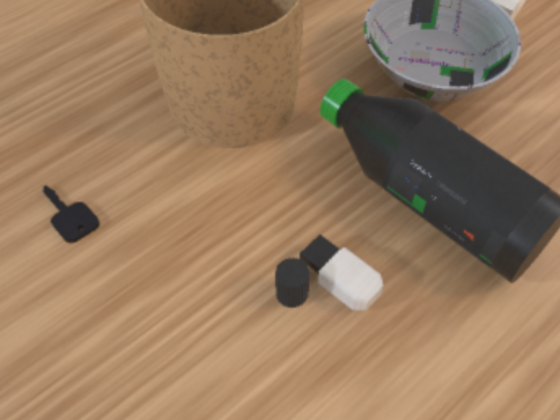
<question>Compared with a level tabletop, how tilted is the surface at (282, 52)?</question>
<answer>approx. 89 degrees</answer>
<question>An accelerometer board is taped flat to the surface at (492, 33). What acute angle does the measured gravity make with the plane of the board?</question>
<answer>approx. 34 degrees</answer>
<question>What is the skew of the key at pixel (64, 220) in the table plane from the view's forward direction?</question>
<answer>approx. 40 degrees</answer>
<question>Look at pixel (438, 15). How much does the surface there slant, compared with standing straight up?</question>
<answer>approx. 36 degrees</answer>
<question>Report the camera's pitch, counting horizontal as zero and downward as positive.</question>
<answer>approx. 54 degrees</answer>
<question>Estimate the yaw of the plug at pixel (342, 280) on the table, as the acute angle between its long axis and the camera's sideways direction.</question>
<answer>approx. 43 degrees</answer>
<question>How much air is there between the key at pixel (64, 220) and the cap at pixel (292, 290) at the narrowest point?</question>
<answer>approx. 12 cm</answer>
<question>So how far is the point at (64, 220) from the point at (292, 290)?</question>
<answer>approx. 15 cm</answer>
